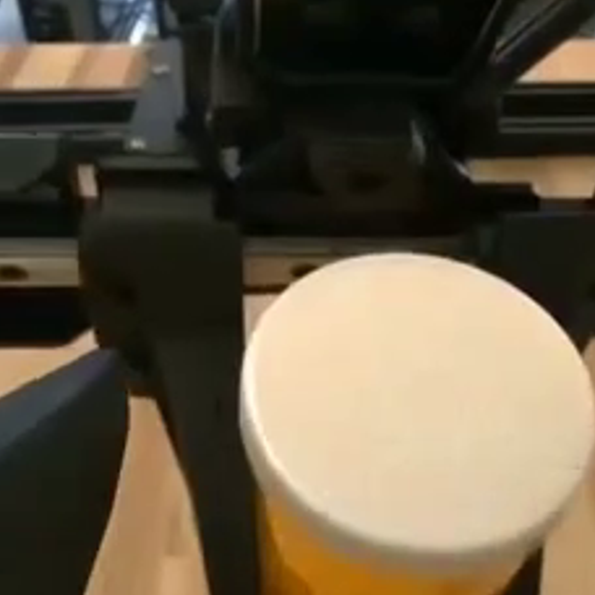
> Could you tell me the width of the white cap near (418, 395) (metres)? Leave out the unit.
0.041
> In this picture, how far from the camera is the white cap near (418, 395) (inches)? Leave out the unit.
3.9
